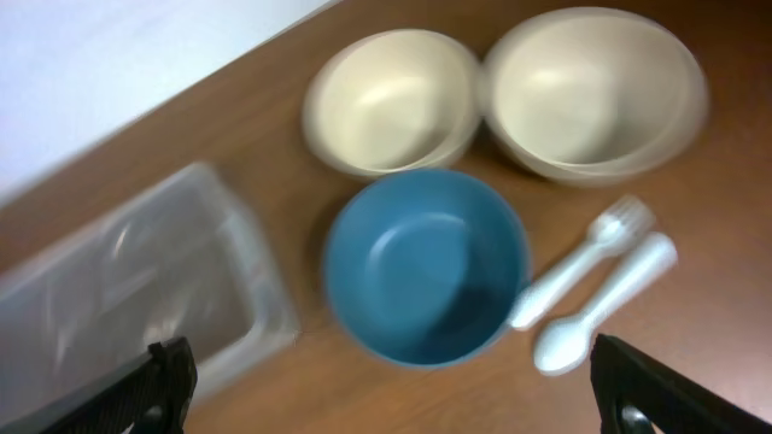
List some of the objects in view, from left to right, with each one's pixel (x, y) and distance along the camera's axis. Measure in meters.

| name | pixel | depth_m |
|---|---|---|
| clear plastic container | [183, 257] | 0.456 |
| cream bowl | [398, 100] | 0.462 |
| blue bowl | [423, 268] | 0.382 |
| white plastic spoon | [562, 346] | 0.327 |
| cream bowl | [583, 95] | 0.410 |
| white plastic fork | [613, 233] | 0.351 |

